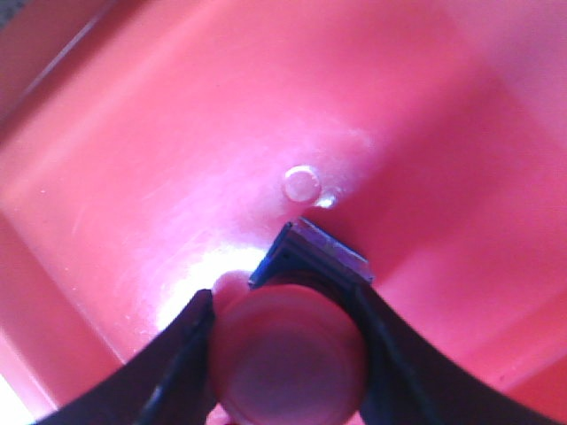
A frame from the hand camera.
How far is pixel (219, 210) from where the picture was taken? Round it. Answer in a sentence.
Pixel (219, 210) lies at roughly 18 cm from the camera.
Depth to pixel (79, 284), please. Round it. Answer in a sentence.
Pixel (79, 284) has a depth from the camera of 19 cm.
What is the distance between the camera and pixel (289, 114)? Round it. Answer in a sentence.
Looking through the camera, pixel (289, 114) is about 17 cm away.
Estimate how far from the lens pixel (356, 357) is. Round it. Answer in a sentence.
The camera is separated from pixel (356, 357) by 10 cm.
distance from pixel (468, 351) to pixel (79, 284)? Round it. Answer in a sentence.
The Euclidean distance from pixel (468, 351) to pixel (79, 284) measures 16 cm.
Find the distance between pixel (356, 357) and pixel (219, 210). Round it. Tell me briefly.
Straight-line distance, pixel (356, 357) to pixel (219, 210): 10 cm.
